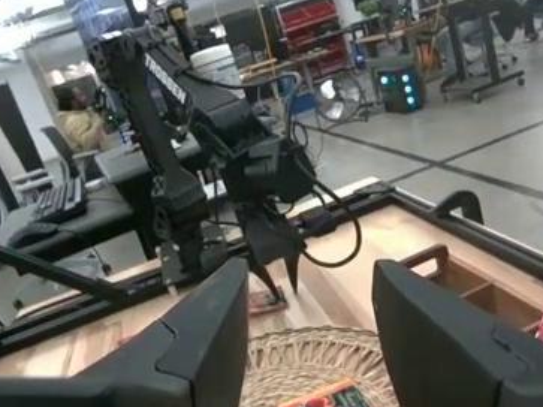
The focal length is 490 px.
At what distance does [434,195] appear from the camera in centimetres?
282.5

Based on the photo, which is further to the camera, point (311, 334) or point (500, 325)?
point (311, 334)

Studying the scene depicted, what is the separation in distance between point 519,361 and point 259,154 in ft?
1.731

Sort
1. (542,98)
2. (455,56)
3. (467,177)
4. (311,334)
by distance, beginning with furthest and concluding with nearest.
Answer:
(455,56), (542,98), (467,177), (311,334)

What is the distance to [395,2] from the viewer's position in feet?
15.612

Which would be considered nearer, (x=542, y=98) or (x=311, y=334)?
(x=311, y=334)

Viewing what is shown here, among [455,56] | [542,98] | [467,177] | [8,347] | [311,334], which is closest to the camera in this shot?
[311,334]

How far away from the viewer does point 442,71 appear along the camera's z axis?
15.690 feet

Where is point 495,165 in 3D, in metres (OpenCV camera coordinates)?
(1.397, -0.240, 3.031)

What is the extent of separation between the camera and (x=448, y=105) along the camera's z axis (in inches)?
183.93

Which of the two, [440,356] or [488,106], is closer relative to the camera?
[440,356]

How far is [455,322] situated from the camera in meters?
0.075

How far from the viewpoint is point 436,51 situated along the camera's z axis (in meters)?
4.756

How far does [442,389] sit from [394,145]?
4086mm

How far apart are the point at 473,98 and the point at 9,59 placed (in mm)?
4248

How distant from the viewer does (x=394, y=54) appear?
191.59 inches

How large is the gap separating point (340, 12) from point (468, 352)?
5.223 m

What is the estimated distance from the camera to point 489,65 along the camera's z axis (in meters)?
4.580

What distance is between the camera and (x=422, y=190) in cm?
298.0

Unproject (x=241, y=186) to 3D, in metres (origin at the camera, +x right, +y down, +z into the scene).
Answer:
(-0.038, -0.022, 0.611)

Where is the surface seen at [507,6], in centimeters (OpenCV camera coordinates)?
(223.8, -186.6, 455.2)

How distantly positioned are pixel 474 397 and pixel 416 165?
11.608 feet

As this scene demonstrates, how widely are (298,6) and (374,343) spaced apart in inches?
189.17
